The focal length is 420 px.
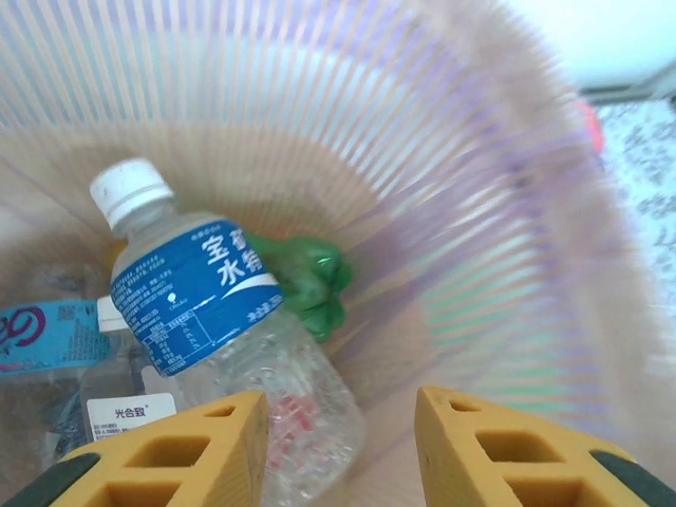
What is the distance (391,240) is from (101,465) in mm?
168

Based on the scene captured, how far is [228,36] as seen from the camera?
6.19 inches

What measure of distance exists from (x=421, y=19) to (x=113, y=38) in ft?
0.37

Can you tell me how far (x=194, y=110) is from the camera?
0.19m

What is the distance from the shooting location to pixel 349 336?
0.863 feet

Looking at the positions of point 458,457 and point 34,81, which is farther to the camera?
point 34,81

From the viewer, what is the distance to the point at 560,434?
0.216 ft

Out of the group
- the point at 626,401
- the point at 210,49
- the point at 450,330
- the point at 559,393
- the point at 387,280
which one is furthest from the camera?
the point at 387,280

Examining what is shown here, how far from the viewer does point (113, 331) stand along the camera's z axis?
20.7 cm

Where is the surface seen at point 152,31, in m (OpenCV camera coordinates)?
(-0.067, -0.083, 0.153)

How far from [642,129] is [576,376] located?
67.8 centimetres

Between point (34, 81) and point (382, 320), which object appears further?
point (382, 320)

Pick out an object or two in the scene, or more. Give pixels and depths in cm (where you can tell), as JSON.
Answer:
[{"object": "clear plastic bottle", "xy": [202, 290]}, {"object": "green bottle", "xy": [312, 279], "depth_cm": 22.2}, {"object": "pale pink bin", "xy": [444, 158], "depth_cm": 16.4}]

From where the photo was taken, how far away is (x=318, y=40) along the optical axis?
156mm

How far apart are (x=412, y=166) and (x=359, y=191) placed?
3.9 centimetres

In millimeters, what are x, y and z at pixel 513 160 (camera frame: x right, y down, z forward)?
(62, -32, 141)

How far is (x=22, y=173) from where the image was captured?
185mm

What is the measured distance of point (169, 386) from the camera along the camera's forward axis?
0.20 metres
